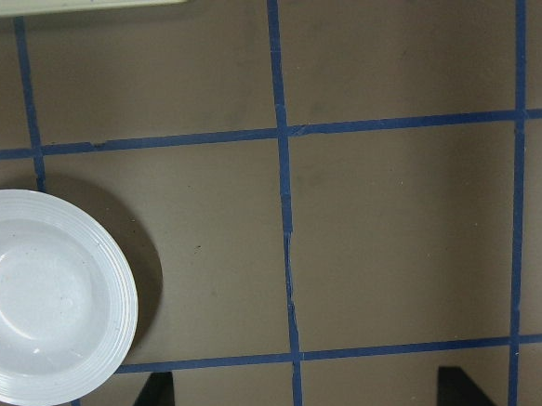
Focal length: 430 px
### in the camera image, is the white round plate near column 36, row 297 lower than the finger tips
No.

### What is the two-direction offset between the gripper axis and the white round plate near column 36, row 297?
Move 25.6 centimetres to the left and 5.2 centimetres down.

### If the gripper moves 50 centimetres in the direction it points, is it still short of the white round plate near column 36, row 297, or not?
No

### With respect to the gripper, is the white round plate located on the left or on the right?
Hmm, left.

